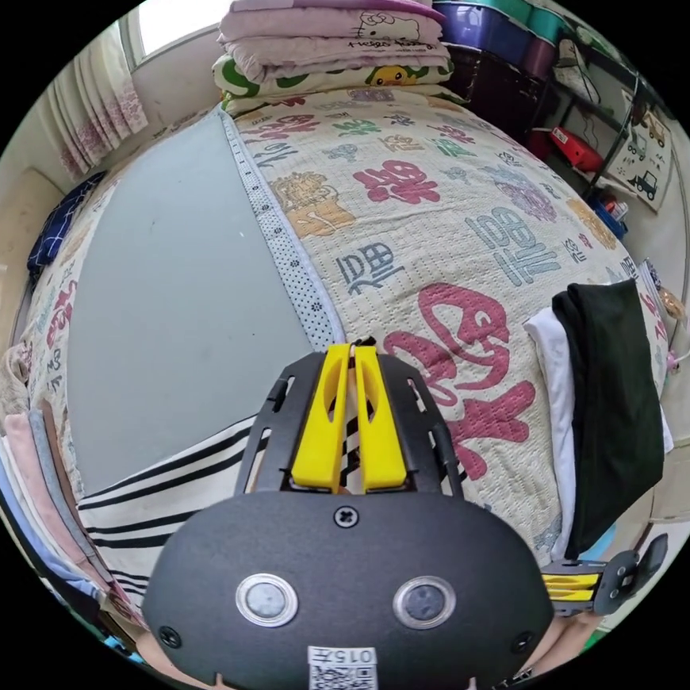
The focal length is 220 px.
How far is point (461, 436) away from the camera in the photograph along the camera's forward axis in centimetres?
21.6

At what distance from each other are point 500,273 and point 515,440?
0.768ft

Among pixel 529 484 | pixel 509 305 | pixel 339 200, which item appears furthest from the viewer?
pixel 339 200

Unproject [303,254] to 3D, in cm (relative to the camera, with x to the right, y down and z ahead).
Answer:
(-5.5, -11.8, 27.5)

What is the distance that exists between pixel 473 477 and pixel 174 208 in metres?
0.664

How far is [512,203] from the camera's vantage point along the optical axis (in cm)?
32.8

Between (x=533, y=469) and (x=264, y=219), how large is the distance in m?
0.510

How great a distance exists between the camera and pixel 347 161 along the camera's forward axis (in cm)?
35.2

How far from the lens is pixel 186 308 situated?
248mm

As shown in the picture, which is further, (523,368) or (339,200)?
(339,200)

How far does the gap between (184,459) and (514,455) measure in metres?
0.384

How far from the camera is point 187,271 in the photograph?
0.267m

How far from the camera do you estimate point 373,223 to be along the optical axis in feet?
0.987

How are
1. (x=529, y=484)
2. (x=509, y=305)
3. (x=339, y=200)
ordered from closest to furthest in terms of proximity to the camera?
1. (x=529, y=484)
2. (x=509, y=305)
3. (x=339, y=200)

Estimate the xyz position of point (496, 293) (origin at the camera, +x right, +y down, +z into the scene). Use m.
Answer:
(0.212, -0.072, 0.262)

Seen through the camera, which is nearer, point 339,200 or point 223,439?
point 223,439

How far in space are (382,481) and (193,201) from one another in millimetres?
517

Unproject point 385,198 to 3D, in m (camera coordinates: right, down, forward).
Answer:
(0.066, -0.242, 0.318)

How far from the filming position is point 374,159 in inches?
13.98

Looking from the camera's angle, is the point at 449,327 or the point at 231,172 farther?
the point at 231,172

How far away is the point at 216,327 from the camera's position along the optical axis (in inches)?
9.39

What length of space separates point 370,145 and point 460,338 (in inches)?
18.30

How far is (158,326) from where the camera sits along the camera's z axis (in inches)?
9.52
